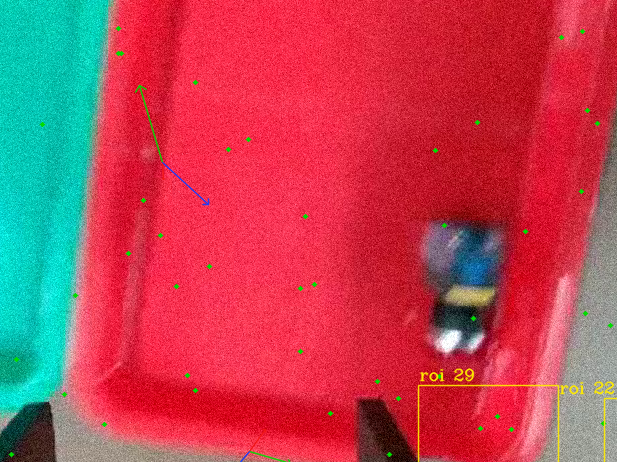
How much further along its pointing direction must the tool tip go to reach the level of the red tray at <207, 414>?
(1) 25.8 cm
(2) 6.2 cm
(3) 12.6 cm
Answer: (3)
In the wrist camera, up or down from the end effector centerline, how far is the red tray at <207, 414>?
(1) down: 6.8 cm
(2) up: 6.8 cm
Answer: (1)
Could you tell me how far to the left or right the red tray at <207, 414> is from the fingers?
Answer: left: 0.9 cm
